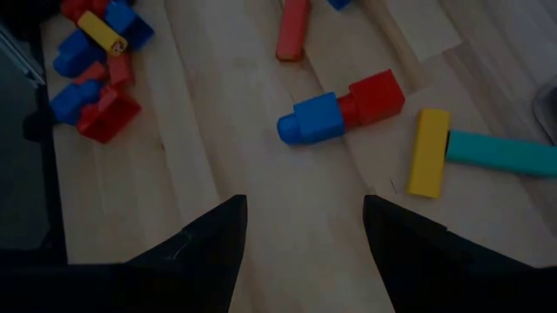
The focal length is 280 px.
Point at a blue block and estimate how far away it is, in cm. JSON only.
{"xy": [526, 157], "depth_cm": 21.7}
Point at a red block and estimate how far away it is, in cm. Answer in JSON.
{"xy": [297, 22], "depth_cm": 29.2}
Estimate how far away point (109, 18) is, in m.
0.338
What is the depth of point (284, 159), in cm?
27.9
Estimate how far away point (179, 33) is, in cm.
34.8
